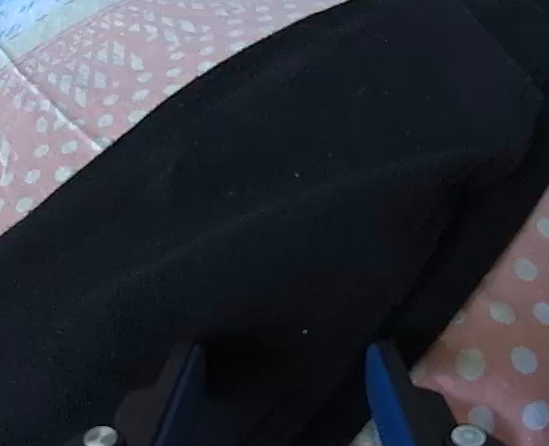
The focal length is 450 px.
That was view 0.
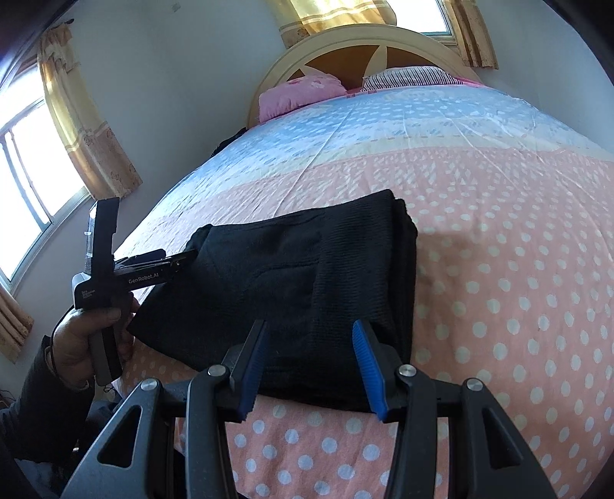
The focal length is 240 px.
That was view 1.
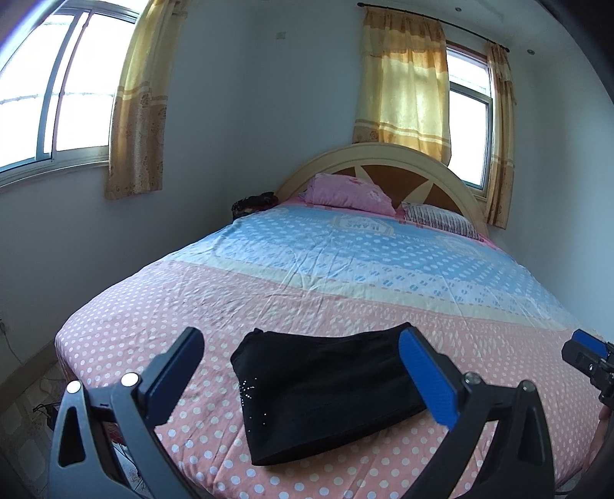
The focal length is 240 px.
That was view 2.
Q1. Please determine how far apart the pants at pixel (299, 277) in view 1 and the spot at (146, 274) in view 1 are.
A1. approximately 0.168m

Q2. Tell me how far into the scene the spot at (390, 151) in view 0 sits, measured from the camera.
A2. approximately 0.175m

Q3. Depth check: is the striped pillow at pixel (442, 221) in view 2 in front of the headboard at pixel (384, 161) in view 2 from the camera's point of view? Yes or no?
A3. yes

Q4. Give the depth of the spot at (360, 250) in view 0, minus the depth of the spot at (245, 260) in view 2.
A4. -0.486m

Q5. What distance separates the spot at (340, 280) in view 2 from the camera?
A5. approximately 0.582m

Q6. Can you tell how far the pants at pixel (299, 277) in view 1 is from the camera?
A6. approximately 0.164m

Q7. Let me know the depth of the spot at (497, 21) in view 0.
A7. approximately 0.236m

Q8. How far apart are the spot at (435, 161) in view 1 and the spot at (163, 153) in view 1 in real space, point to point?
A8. approximately 2.008m

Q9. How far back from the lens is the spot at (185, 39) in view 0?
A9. approximately 0.281m

